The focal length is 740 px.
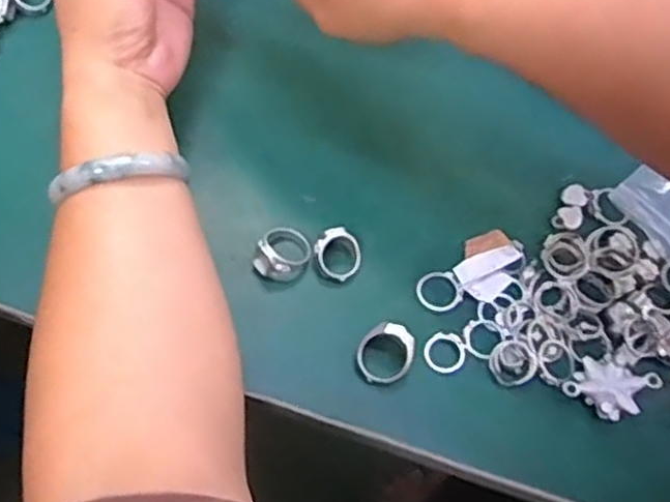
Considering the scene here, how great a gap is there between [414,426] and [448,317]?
0.06m

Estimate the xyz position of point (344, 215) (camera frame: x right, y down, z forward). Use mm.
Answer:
(4, -19, 402)

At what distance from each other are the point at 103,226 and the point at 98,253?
14 mm

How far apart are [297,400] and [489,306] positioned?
110 millimetres

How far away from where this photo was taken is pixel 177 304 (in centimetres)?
31.2

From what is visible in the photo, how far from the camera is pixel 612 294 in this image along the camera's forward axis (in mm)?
398

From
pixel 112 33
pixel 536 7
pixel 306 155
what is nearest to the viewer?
pixel 536 7

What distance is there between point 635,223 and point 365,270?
0.478 feet

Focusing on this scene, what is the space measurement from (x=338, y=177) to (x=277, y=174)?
34 millimetres

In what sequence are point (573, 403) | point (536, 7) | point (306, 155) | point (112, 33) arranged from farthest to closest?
point (306, 155), point (573, 403), point (112, 33), point (536, 7)

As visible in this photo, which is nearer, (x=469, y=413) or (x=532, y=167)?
(x=469, y=413)

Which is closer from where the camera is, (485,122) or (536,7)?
(536,7)

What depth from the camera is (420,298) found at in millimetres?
387

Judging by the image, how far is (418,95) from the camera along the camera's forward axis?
431 millimetres

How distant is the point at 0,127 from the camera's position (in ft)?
1.30

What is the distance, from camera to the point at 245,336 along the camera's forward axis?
1.197ft

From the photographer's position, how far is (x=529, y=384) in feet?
1.22

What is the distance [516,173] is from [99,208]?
23.2 centimetres

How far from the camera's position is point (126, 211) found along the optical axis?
31.5 cm

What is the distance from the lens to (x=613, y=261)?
40.5cm

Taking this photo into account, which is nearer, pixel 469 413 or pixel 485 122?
pixel 469 413

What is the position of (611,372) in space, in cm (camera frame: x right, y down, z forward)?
(13.1, 5.9, 37.7)

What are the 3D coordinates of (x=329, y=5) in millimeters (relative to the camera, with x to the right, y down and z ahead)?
(-3, -111, 337)
